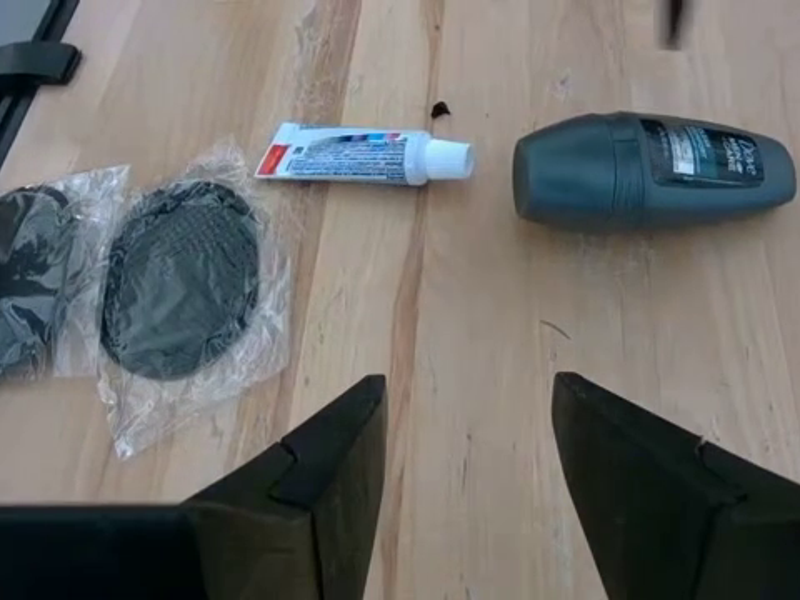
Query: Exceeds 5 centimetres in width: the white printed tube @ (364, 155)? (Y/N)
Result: N
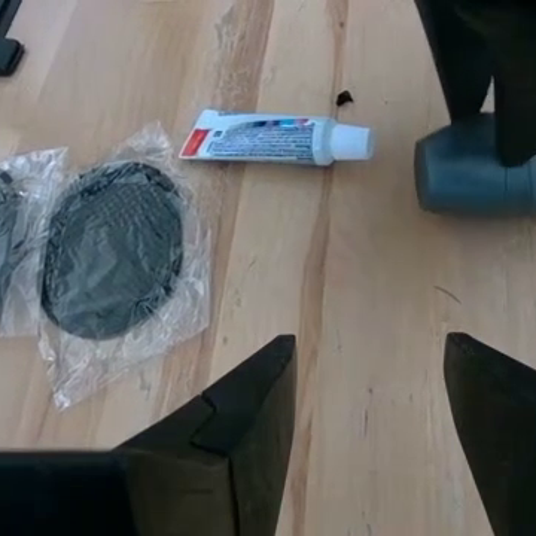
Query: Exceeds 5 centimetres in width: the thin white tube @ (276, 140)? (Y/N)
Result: N
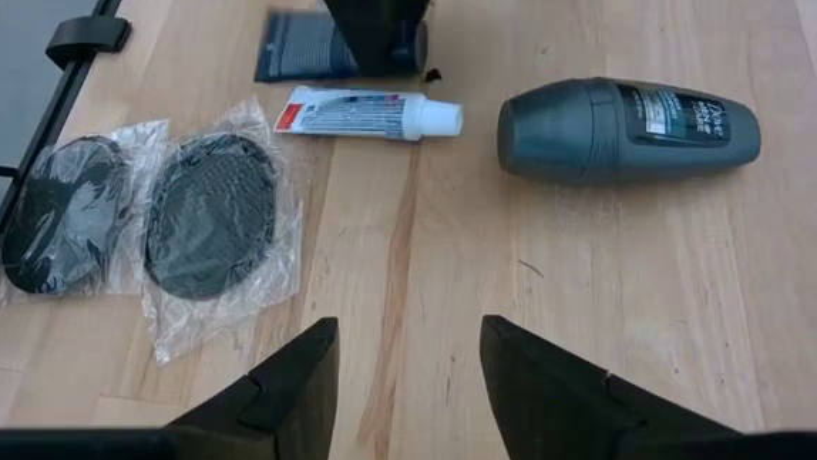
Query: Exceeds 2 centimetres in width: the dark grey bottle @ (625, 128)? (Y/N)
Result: Y
